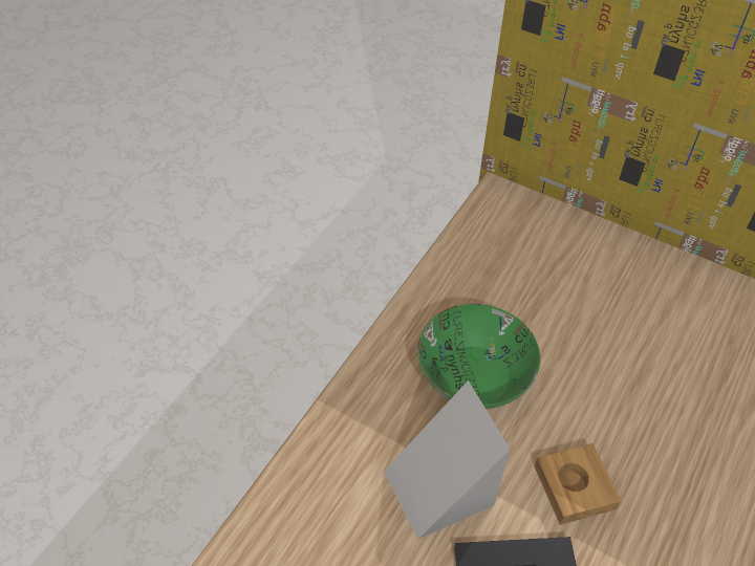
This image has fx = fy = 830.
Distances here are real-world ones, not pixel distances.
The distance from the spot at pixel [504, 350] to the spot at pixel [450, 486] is 22 centimeters.
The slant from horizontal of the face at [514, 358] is 51 deg.
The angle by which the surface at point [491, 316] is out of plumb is 22 deg.
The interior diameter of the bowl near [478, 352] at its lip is 14 centimeters.
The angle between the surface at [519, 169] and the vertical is 0 deg.
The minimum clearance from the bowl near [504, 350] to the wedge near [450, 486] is 2 centimeters.
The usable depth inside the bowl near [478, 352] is 5 centimeters.
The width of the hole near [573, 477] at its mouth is 3 centimeters.
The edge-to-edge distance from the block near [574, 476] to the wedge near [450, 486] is 6 centimeters.
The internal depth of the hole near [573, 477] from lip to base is 2 centimeters.
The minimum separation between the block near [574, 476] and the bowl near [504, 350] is 7 centimeters.
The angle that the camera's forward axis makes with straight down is 39 deg.
